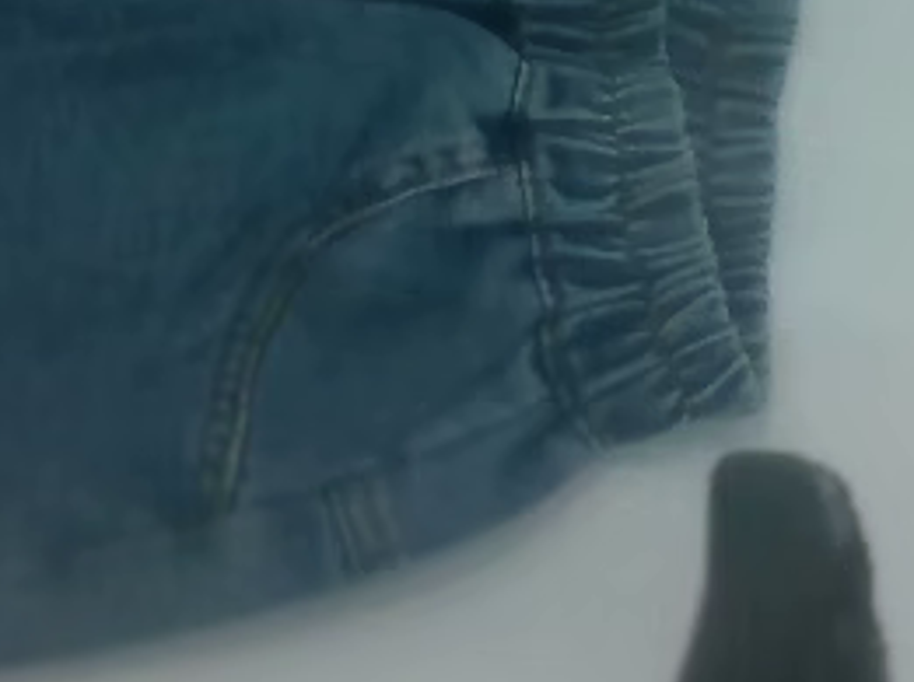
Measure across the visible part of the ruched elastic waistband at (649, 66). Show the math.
Real size ≈ 6.4 cm
Edges: (525, 54), (779, 80)
Size in the image = √((779 − 525)² + (80 − 54)²) = 255 px
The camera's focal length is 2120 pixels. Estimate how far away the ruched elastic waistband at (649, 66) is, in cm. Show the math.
Depth = focal length × real size ÷ size in the image = 2120 × 6.4 ÷ 255 = 53.2 cm
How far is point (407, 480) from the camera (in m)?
0.457
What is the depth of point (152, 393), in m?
0.465
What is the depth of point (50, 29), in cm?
52.4
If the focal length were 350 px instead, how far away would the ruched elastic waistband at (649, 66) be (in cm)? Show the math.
Depth = focal length × real size ÷ size in the image = 350 × 6.4 ÷ 255 = 8.8 cm
